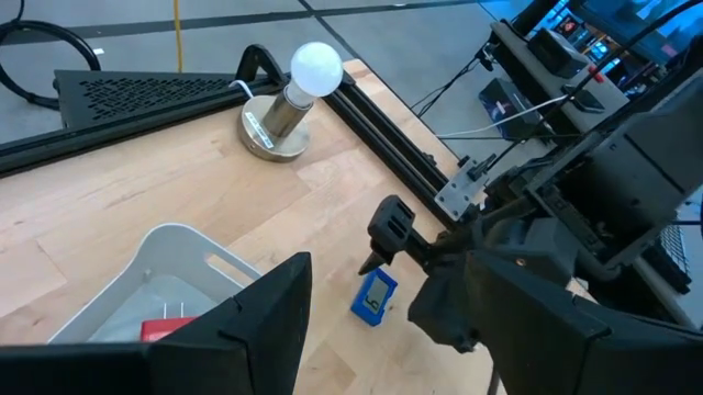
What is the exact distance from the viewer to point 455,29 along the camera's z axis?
3.96 m

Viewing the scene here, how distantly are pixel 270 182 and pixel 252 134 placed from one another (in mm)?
65

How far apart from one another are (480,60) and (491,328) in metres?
1.05

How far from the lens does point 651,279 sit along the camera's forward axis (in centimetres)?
68.1

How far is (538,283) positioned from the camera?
0.264 feet

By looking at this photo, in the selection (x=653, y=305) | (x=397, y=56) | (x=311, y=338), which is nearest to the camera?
(x=311, y=338)

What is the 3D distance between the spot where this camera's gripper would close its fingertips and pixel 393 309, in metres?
0.34

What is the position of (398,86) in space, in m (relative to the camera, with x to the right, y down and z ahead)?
(0.319, -0.838, 2.580)

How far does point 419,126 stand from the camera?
2.287 ft

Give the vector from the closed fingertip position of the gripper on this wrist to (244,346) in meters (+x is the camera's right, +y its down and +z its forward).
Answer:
(-0.028, 0.005, -0.051)

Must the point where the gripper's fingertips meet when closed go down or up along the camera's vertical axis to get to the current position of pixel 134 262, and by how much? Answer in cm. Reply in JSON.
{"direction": "down", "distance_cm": 2.8}

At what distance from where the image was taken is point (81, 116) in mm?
670

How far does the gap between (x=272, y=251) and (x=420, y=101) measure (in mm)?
2415

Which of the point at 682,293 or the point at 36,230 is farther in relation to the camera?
the point at 682,293

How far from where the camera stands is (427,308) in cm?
29.9

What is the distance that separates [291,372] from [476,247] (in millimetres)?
243

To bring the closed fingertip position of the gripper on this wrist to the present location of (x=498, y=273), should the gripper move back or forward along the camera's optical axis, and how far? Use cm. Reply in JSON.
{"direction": "back", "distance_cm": 2.3}

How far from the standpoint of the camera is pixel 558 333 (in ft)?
0.21

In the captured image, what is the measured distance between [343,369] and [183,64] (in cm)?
174.8

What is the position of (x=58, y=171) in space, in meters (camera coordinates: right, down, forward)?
(-0.278, -0.028, 0.331)

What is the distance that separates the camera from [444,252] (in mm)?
338

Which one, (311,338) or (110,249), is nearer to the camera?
(110,249)

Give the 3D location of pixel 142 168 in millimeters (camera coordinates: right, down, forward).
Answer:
(-225, -35, 374)

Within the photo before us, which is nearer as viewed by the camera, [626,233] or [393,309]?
[626,233]

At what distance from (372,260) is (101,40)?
171.4 cm

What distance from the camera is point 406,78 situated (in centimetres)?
271.4

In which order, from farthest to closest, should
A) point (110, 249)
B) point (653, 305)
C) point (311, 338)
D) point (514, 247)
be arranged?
point (653, 305)
point (311, 338)
point (110, 249)
point (514, 247)
